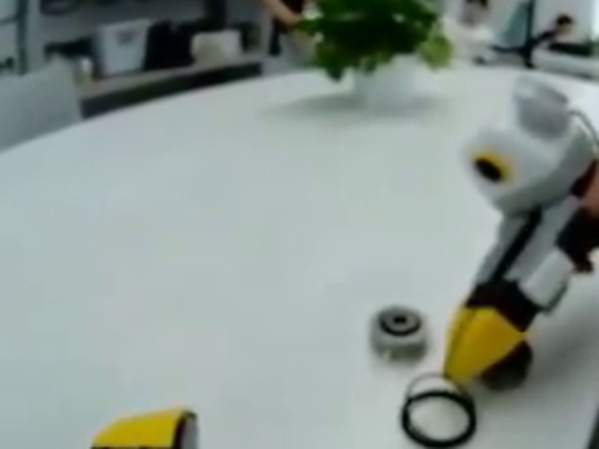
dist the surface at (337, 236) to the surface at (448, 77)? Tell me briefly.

Roughly 44.1 inches in a straight line.

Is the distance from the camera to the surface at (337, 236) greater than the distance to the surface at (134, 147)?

no

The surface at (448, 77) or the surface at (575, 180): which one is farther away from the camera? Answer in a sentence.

The surface at (448, 77) is the more distant one.

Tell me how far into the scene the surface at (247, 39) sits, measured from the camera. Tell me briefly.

Roughly 106.3 inches from the viewpoint.

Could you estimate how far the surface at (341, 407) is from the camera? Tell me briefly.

Estimated at 10.0 inches.

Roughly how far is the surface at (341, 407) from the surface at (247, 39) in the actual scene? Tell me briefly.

Roughly 111.1 inches.

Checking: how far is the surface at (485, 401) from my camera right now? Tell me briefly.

Around 9.4 inches.

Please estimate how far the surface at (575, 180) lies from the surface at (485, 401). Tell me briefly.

approx 6.1 inches

